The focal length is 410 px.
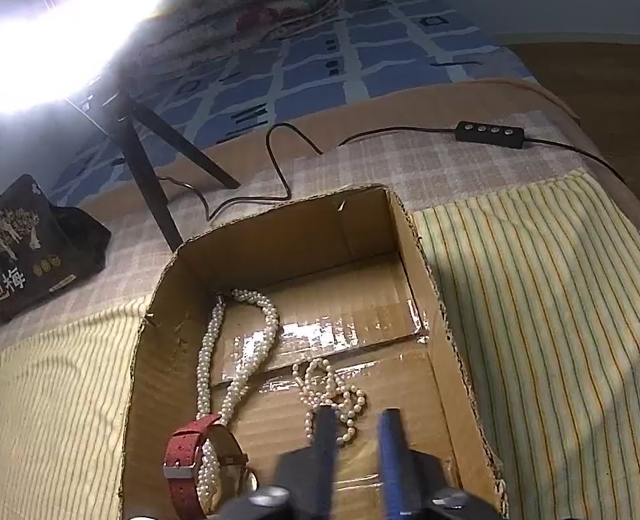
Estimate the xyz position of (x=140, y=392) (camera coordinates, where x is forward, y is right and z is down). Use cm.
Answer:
(22.0, -10.9, 7.6)

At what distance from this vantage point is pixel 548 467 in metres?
0.168

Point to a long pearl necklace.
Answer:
(241, 354)

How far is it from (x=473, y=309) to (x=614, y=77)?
1.389 m

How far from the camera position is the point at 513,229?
0.915 feet

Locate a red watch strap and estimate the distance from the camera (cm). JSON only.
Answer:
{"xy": [188, 467], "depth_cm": 17.1}

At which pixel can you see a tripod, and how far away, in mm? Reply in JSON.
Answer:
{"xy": [148, 167], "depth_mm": 375}

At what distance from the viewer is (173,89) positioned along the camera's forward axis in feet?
3.126

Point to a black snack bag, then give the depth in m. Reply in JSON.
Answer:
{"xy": [21, 254], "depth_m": 0.407}

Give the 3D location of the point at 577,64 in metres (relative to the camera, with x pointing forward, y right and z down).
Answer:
(1.155, 0.904, -0.749)

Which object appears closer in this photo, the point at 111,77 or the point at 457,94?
the point at 111,77

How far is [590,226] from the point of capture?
0.256 metres

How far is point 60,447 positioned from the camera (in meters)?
0.278

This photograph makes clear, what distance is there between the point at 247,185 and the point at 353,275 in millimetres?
206

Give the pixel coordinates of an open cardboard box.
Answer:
(432, 350)

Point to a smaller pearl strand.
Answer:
(331, 394)

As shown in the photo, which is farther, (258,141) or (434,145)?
(258,141)

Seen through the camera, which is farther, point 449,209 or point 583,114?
point 583,114

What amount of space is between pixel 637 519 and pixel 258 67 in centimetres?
95.0

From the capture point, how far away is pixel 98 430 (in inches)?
11.06

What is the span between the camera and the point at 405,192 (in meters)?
0.353

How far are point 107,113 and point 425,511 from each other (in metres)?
0.406

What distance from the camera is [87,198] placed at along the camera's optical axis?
647 millimetres
